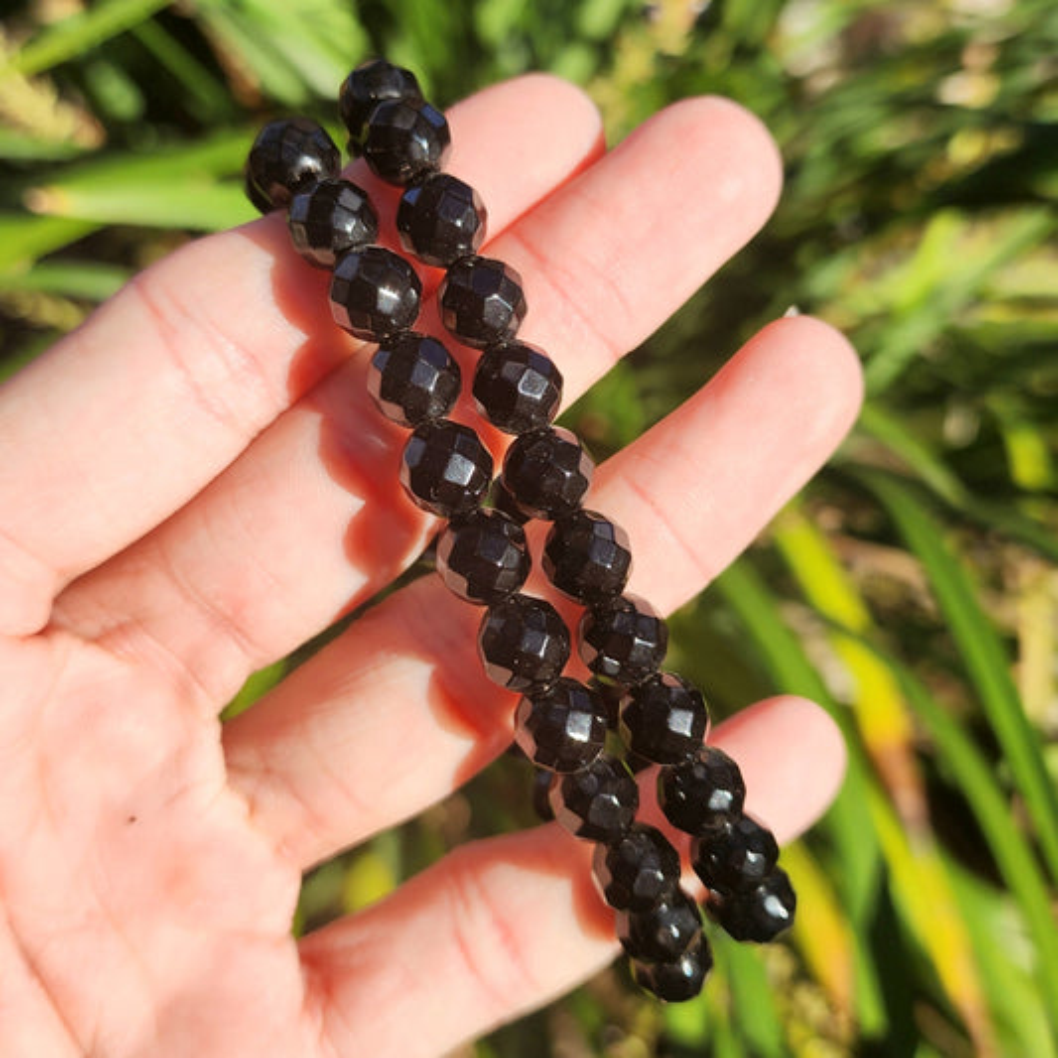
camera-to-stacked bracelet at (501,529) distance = 13.2 cm
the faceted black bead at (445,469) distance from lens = 13.0 cm
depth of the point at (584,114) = 14.7 cm
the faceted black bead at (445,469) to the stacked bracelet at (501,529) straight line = 0.7 cm
